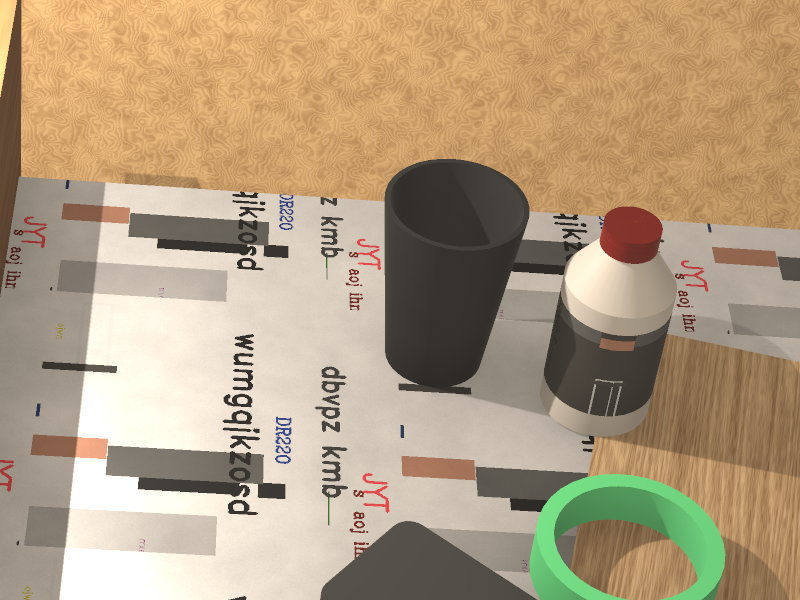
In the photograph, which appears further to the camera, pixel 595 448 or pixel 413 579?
pixel 595 448

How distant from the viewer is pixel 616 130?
5.089 feet

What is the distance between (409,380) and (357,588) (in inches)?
6.41

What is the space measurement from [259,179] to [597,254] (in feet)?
1.50

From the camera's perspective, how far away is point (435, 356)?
1211 millimetres

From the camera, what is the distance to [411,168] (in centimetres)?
119.9

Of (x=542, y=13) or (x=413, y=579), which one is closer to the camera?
(x=413, y=579)

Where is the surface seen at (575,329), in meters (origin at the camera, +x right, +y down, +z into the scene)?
(0.090, 0.015, 1.175)

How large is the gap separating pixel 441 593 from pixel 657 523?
0.13m

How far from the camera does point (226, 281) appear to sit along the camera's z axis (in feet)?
4.19

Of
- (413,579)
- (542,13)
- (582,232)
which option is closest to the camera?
(413,579)

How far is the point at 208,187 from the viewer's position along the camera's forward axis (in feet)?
5.16

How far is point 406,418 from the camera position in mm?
1209

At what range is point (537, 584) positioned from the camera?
112.0cm

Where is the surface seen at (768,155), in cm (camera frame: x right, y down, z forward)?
(25.2, -9.9, 156.9)

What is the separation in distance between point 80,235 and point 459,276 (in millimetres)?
246

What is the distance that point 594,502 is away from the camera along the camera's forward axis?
45.46 inches

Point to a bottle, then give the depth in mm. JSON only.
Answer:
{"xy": [610, 328], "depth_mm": 1163}
